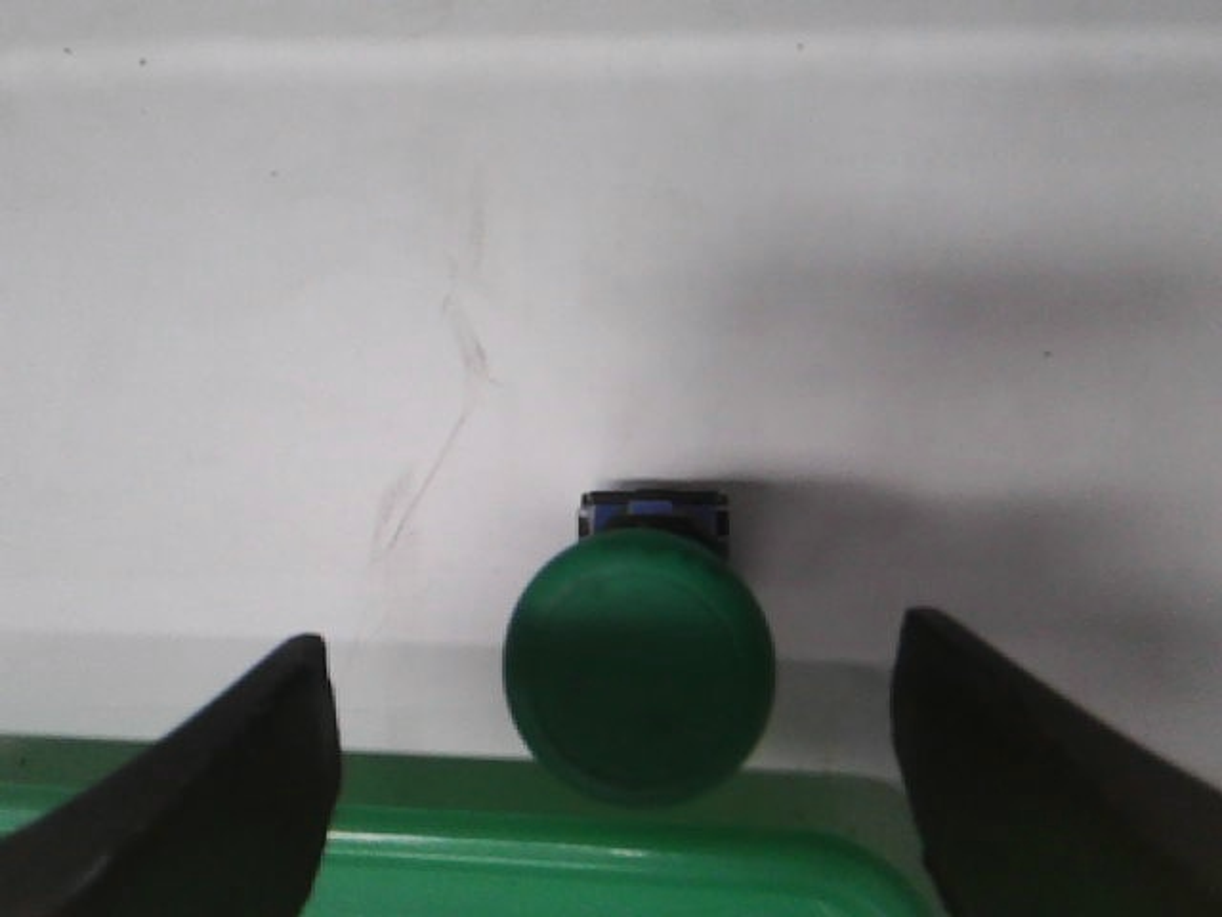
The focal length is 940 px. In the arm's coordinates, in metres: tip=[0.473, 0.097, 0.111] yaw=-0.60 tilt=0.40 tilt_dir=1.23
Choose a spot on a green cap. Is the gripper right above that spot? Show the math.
Green cap: at (642, 661)
Where the gripper would land: (639, 666)
Gap right in the picture: about 0.000 m
Gap up in the picture: about 0.001 m
Picture right, in the arm's axes = (cos(yaw), sin(yaw)) = (cos(-0.60), sin(-0.60)) = (0.825, -0.565)
Picture up, in the arm's axes = (-sin(yaw), cos(yaw)) = (0.565, 0.825)
Move = gap right * picture right + gap up * picture up = 0.000 * (0.825, -0.565) + 0.001 * (0.565, 0.825) = (0.001, 0.001) m
Goal = tip + move = (0.473, 0.097) + (0.001, 0.001) = (0.474, 0.098) m
Length of the move = sqrt(0.001^2 + 0.001^2) = 0.001 m
Lined up (within 0.02 m)? 0.001 < 0.02, so yes
